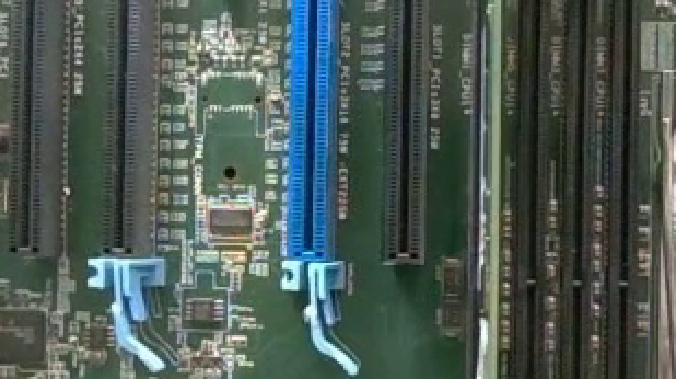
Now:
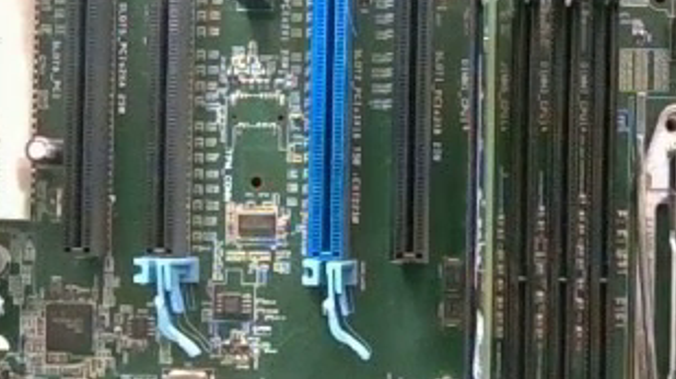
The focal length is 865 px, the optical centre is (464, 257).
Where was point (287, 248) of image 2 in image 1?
[265, 248]
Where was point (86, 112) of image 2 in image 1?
[35, 93]
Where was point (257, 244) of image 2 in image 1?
[230, 243]
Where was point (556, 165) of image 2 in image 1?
[570, 153]
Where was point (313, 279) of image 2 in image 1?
[294, 283]
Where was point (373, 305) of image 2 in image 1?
[362, 312]
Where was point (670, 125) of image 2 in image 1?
out of view
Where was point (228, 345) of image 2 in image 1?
[199, 357]
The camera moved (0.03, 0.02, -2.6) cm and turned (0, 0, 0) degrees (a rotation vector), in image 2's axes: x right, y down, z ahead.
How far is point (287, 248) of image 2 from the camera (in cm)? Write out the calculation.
Same point in image 1: (265, 248)
Lens distortion: small
With the camera's turn undone = (265, 248) rotated by (0, 0, 0) degrees = (265, 248)
Shift in x = 265 - 287 = -22 px
Pixels from centre = 265 - 464 = -199 px
Depth = (focal length × move right - pixels from centre × move ahead) / shift = (865 × 0.03 - (-199) × (-2.6)) / (-22) = (25.95 - 517.4) / (-22) = -491.45 / (-22) = 22.3 cm
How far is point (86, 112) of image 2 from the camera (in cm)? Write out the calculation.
Same point in image 1: (35, 93)
Lens distortion: small
With the camera's turn undone = (35, 93) rotated by (0, 0, 0) degrees = (35, 93)
Shift in x = 35 - 86 = -51 px
Pixels from centre = 35 - 464 = -429 px
Depth = (focal length × move right - pixels from centre × move ahead) / shift = (865 × 0.03 - (-429) × (-2.6)) / (-51) = (25.95 - 1115.4) / (-51) = -1089.45 / (-51) = 21.4 cm
